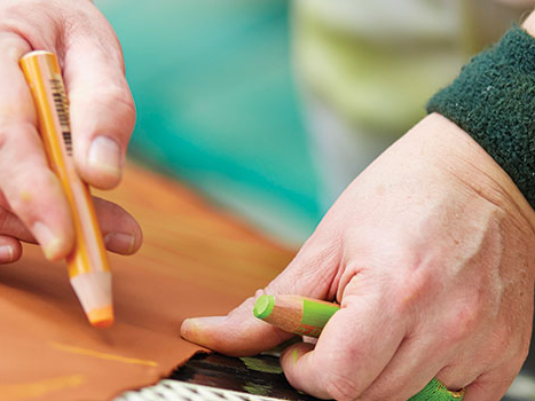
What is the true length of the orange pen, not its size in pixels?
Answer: Roughly 9.9 cm.
